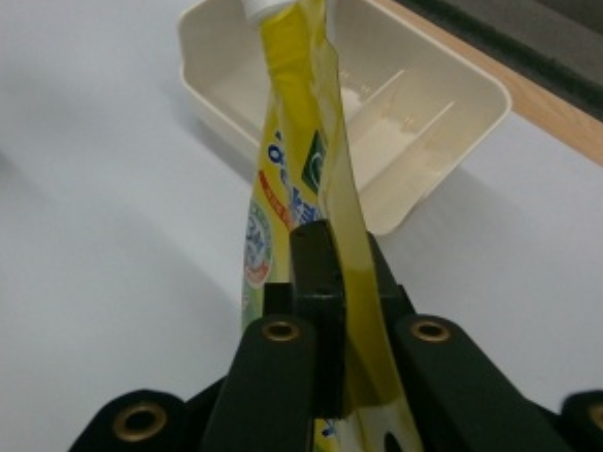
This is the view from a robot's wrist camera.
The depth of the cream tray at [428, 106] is 38cm.
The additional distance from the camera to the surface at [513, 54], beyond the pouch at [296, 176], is 117cm.
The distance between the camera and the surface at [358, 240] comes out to 9cm.
